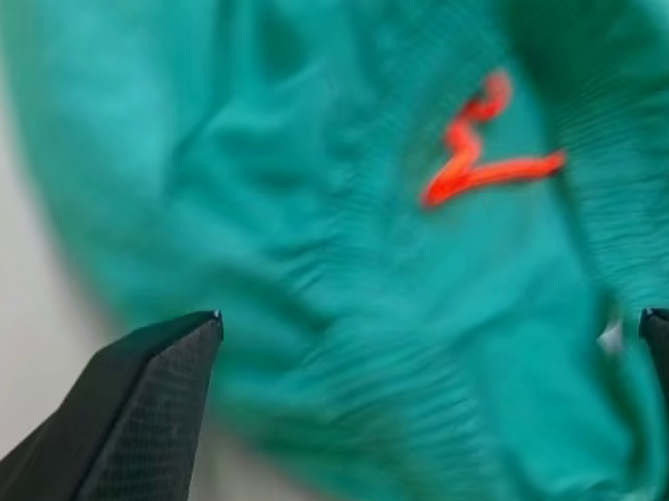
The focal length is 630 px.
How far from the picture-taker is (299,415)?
118 mm

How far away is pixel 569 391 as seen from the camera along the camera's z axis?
159 millimetres

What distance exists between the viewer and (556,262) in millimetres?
159

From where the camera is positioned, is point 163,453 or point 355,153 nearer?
point 163,453

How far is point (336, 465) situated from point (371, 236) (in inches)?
1.97

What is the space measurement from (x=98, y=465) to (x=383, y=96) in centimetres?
11.7

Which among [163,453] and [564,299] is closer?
[163,453]

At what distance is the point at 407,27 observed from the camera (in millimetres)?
158

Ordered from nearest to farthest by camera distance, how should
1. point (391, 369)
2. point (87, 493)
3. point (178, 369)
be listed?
1. point (87, 493)
2. point (178, 369)
3. point (391, 369)

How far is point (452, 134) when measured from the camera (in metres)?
0.162

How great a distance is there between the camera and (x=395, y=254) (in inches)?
5.86

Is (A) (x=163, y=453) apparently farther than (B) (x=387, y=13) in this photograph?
No

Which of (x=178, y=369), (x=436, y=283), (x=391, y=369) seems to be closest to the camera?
(x=178, y=369)

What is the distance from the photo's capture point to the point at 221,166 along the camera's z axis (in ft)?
0.391

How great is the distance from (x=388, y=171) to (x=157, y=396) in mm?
92

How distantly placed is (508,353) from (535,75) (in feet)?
0.255

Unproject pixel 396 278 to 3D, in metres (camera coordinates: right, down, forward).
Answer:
(0.015, 0.007, 0.147)

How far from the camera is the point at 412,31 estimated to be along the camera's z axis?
0.520ft

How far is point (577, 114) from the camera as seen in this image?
171mm

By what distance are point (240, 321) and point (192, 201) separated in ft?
0.076

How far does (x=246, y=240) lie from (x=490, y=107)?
0.283 ft

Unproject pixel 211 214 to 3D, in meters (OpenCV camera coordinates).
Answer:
(-0.022, -0.006, 0.114)

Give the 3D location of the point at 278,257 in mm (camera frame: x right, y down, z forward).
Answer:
(-10, 1, 114)
